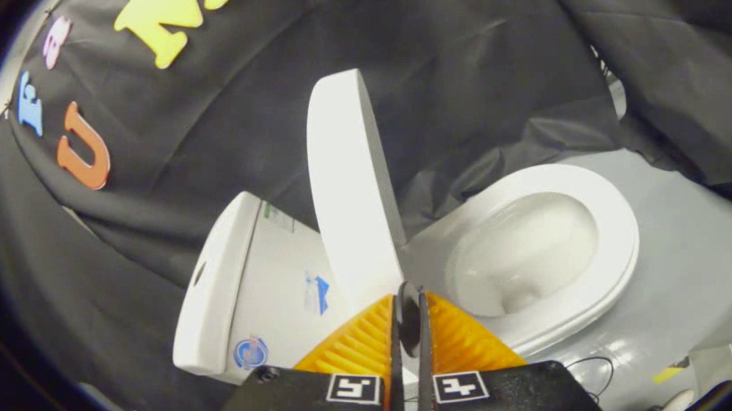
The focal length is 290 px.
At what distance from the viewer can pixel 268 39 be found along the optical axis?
536 mm

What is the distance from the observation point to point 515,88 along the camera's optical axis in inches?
26.44

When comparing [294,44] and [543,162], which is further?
[543,162]

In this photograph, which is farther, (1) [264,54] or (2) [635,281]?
(1) [264,54]

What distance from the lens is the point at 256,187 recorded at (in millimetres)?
768

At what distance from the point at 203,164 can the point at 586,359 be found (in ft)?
3.490

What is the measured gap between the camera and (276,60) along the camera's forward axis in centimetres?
57.1

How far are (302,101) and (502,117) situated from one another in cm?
57.8

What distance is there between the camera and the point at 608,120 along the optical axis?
580 millimetres

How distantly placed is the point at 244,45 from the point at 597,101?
973 mm

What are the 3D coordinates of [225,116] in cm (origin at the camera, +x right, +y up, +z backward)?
(-36.9, 24.7, -63.7)

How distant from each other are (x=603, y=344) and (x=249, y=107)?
3.292 feet

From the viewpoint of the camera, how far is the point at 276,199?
2.626ft

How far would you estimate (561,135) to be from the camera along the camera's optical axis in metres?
0.696

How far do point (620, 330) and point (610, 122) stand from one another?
2.187 feet

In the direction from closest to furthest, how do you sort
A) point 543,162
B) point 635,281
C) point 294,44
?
1. point 635,281
2. point 294,44
3. point 543,162

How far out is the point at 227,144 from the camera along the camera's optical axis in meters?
0.683

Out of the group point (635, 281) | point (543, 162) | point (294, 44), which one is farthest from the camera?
point (543, 162)

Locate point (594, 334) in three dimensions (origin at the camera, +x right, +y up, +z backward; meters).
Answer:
(0.441, -0.324, -0.383)

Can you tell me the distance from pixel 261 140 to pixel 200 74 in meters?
0.270

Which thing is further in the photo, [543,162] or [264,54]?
[543,162]

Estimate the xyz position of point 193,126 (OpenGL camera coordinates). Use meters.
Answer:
(-0.473, 0.225, -0.637)

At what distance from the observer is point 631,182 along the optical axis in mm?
516
